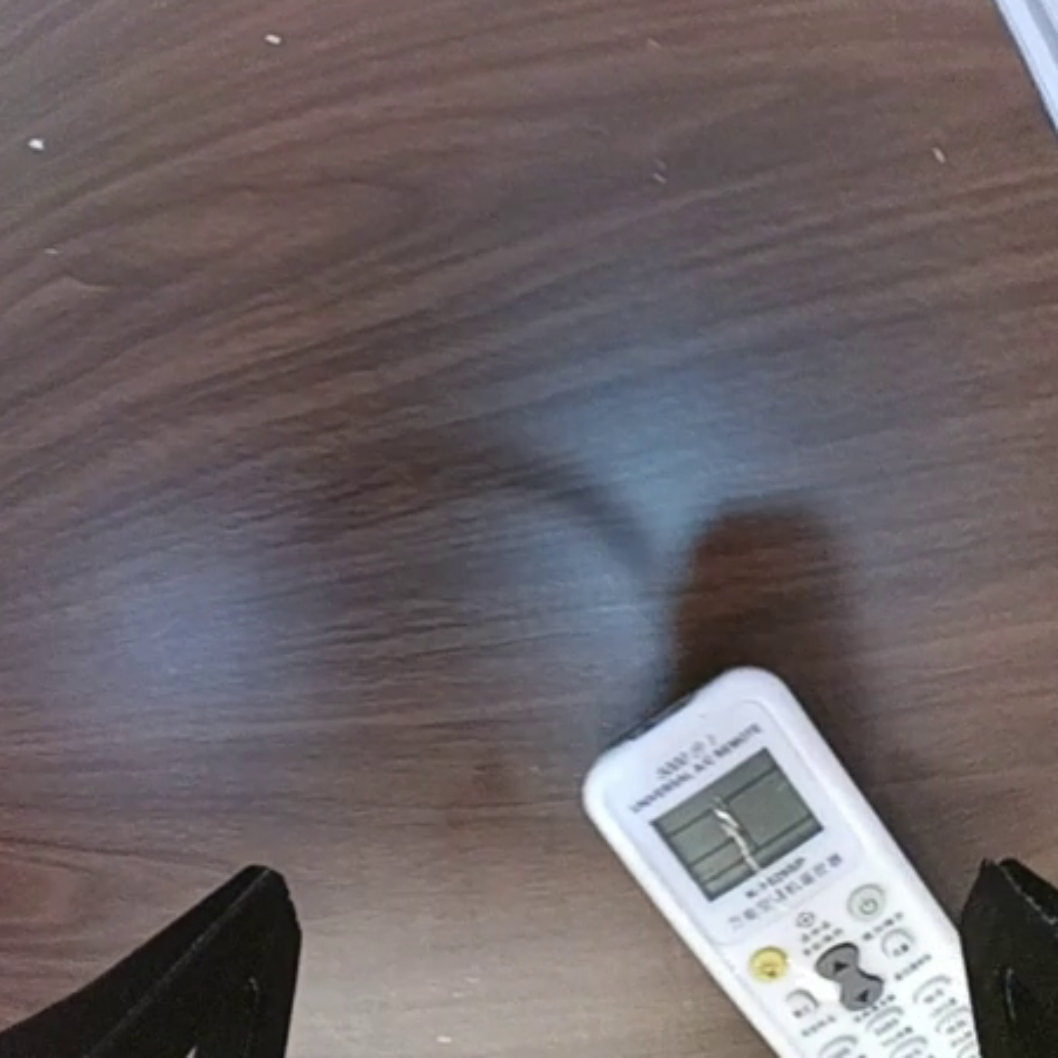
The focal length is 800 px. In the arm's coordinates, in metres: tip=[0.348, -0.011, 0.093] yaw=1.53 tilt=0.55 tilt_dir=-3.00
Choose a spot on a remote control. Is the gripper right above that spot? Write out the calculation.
Remote control: pixel (726, 803)
Spot straight below the gripper: (664, 800)
Error right in the picture ≈ 0.013 m
Error up in the picture ≈ 0.000 m
Picture right, in the arm's axes = (cos(yaw), sin(yaw)) = (cos(1.53), sin(1.53)) = (0.041, 0.999)
Picture up, in the arm's axes = (-sin(yaw), cos(yaw)) = (-0.999, 0.041)
Move = error right · picture right + error up · picture up = 0.013 · (0.041, 0.999) + 0.000 · (-0.999, 0.041) = (0.001, 0.013) m
Goal = tip + move = (0.348, -0.011) + (0.001, 0.013) = (0.349, 0.002) m
Distance to move = √(0.001² + 0.013²) = 0.013 m
Lined up (within 0.02 m)? 0.013 < 0.02, so yes
